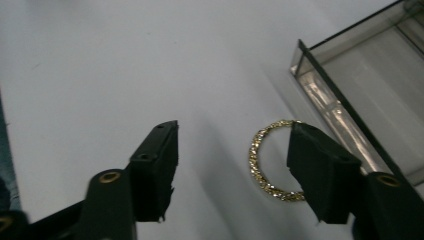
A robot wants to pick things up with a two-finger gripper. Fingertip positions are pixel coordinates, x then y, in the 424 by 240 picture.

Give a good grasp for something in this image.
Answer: [[296, 119], [356, 105]]

